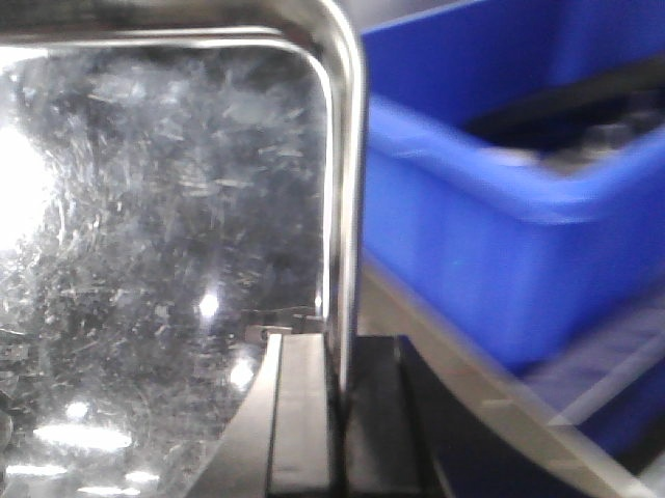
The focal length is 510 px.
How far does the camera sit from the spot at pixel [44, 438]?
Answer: approx. 157 mm
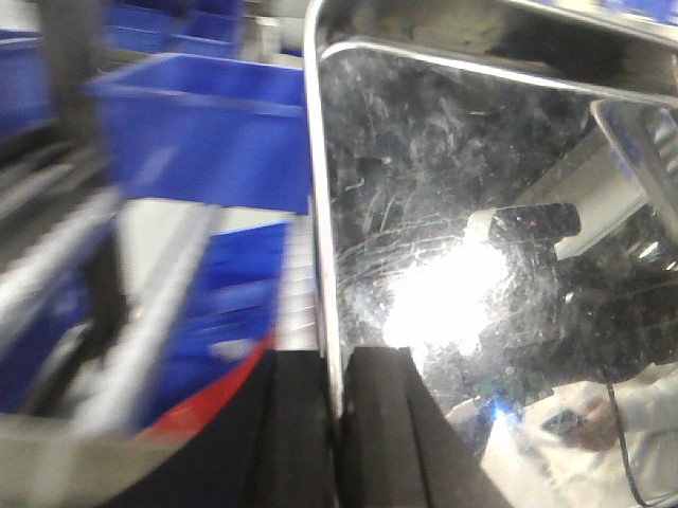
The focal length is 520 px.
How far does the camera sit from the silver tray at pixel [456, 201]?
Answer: approx. 213 mm
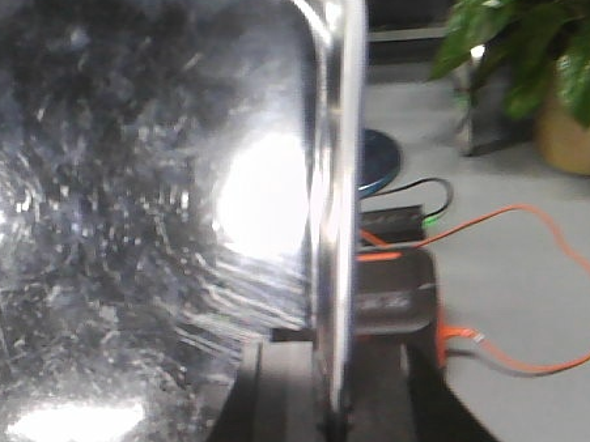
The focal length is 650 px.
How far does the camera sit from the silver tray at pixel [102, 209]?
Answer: approx. 189 mm
